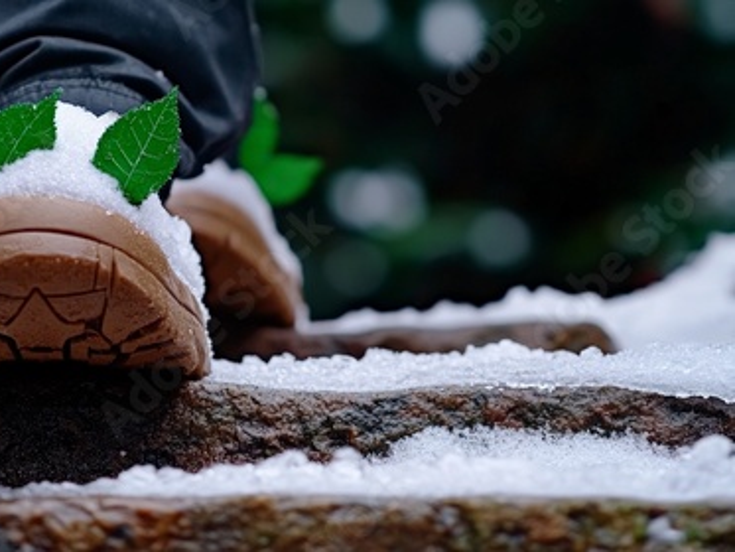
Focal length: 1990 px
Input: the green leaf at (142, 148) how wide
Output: around 29mm
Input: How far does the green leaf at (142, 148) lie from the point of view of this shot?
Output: around 738mm
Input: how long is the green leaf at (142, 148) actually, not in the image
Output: around 43mm
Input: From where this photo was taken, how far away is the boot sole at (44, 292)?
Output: around 679mm
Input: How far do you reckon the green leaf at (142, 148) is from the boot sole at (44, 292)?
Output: around 85mm
